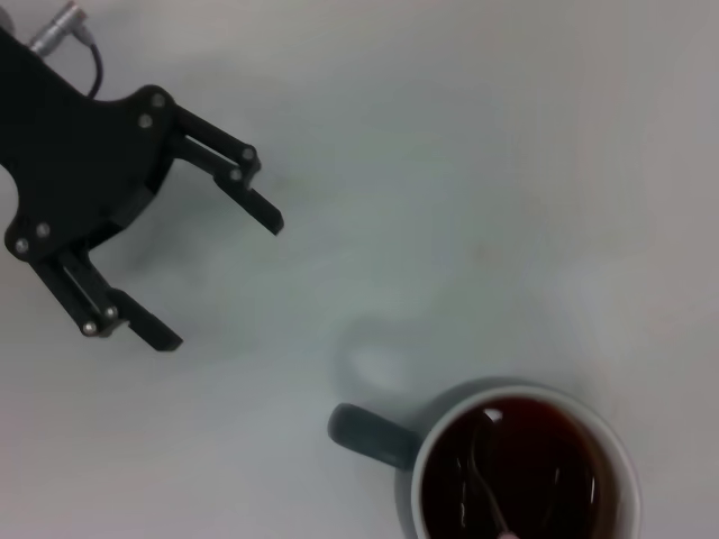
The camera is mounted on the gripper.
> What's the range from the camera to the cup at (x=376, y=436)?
30.4cm
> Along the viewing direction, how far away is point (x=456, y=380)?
33.2cm
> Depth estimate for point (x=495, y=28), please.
37.3cm
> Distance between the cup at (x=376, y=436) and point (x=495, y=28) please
22.7cm
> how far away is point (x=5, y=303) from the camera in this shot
35.4cm
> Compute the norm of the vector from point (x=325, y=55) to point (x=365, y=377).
17.8cm
